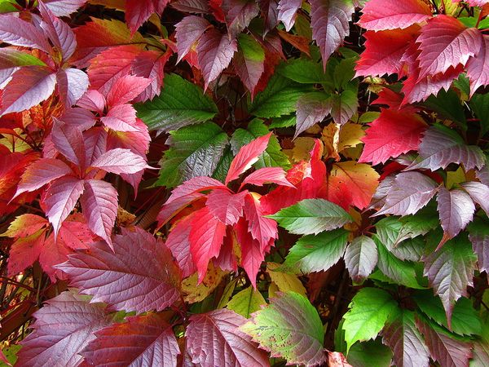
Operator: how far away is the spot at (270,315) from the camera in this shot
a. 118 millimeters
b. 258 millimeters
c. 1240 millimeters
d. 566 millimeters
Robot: d
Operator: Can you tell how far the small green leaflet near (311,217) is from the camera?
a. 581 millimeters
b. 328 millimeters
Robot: a
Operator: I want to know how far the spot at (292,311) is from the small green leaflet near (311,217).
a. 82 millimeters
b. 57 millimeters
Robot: a
